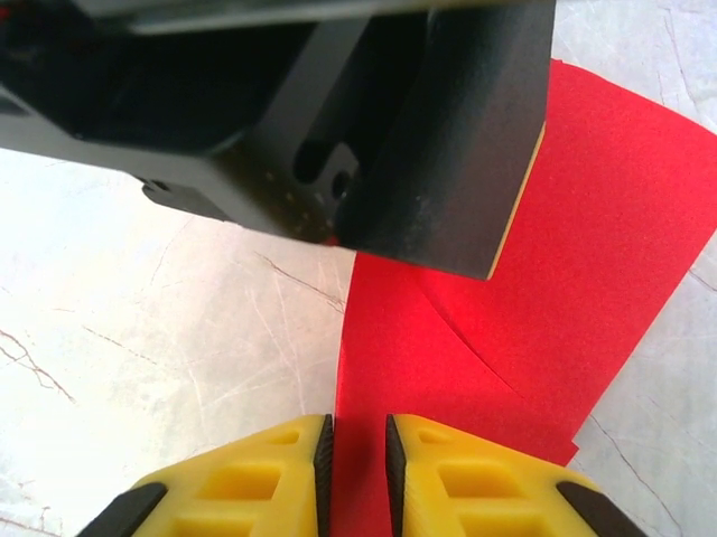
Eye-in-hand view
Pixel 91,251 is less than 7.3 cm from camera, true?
no
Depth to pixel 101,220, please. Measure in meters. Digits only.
0.135
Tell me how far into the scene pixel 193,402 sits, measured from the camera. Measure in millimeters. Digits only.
117
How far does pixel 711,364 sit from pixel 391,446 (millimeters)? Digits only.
99
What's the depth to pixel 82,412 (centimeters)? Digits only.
11.6
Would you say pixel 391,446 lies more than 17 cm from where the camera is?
no
